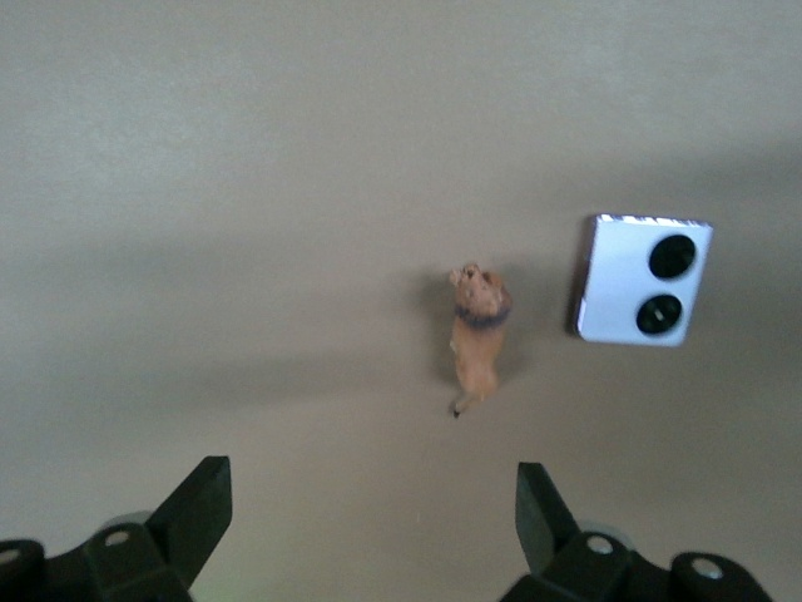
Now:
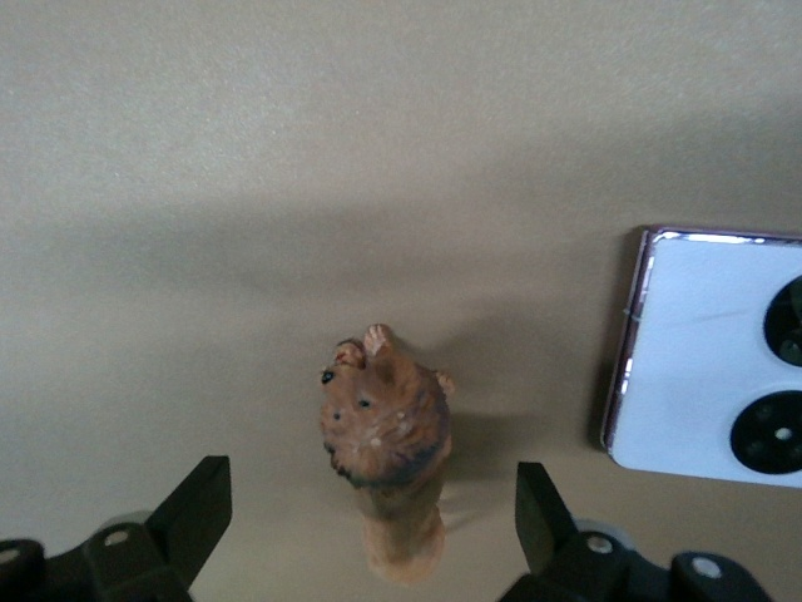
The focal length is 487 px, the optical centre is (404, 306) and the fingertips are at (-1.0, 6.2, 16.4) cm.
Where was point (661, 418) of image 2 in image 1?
[602, 313]
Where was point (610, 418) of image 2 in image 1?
[578, 313]
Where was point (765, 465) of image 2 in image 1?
[652, 333]
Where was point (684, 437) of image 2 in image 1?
[614, 322]
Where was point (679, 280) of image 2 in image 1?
[610, 241]
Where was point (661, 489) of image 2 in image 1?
[604, 356]
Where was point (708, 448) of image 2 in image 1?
[626, 327]
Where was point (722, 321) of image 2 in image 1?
[630, 260]
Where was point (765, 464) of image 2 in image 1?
[652, 332]
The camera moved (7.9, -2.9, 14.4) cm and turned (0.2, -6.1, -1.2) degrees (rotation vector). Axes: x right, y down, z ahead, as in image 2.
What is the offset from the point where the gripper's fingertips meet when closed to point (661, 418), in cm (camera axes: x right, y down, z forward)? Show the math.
In image 1: (602, 313)
Lens distortion: small
With the camera's turn undone = (602, 313) rotated by (-0.2, 6.1, 1.2) degrees = (665, 320)
Parallax in y = 320 − 418 = -98 px
Pixels from centre = 320 − 306 = 14 px
Depth = (focal length × move down − pixels from centre × move ahead) / parallax = (487 × (-2.9) − 14 × 14.4) / (-98) = (-1412.3 − 201.6) / (-98) = -1613.9 / (-98) = 16.5 cm
Right of the camera = (x − centre x) × depth / focal length = (661 − 404) × 16.5 / 487 = 8.7 cm
Down from the camera = (y − centre y) × depth / focal length = (418 − 306) × 16.5 / 487 = 3.8 cm
From the fingertips = (right, down, depth) − fingertips = (8.7, 3.8, 16.5) − (-1.0, 6.2, 16.4) = (9.7, -2.4, 0.1) cm
Between the fingers? no
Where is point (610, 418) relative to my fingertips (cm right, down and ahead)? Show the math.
In image 1: (578, 313)
Lens distortion: small
With the camera's turn undone = (578, 313) rotated by (-0.2, 6.1, 1.2) degrees = (639, 319)
Parallax in y = 319 − 418 = -99 px
Pixels from centre = 319 − 306 = 13 px
Depth = (focal length × move down − pixels from centre × move ahead) / parallax = (487 × (-2.9) − 13 × 14.4) / (-99) = (-1412.3 − 187.2) / (-99) = -1599.5 / (-99) = 16.2 cm
Right of the camera = (x − centre x) × depth / focal length = (610 − 404) × 16.2 / 487 = 6.9 cm
Down from the camera = (y − centre y) × depth / focal length = (418 − 306) × 16.2 / 487 = 3.7 cm
From the fingertips = (right, down, depth) − fingertips = (6.9, 3.7, 16.2) − (-1.0, 6.2, 16.4) = (7.9, -2.5, -0.2) cm
Between the fingers? no
